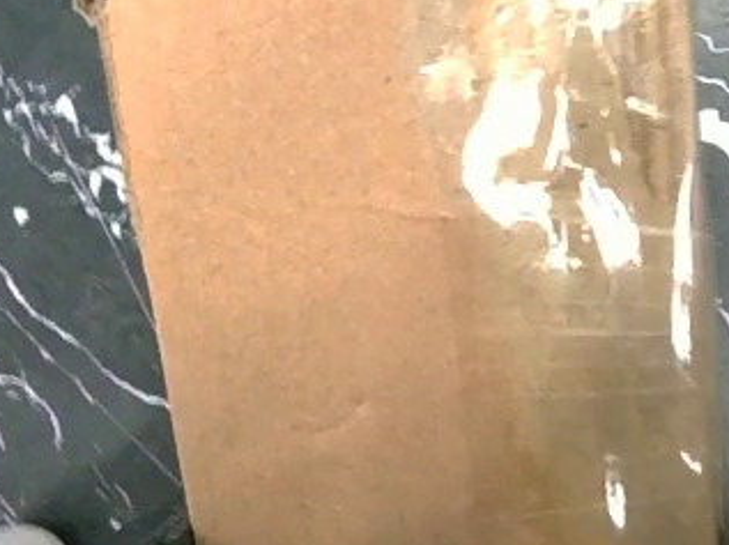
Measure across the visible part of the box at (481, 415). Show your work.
True size ≈ 5.8 cm
Edge pixels: (178, 440), (714, 396)
Size in pixels = sqrt((714 - 178)^2 + (440 - 396)^2) = 538 px
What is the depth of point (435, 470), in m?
0.11
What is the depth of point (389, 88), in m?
0.10
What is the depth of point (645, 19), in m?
0.09
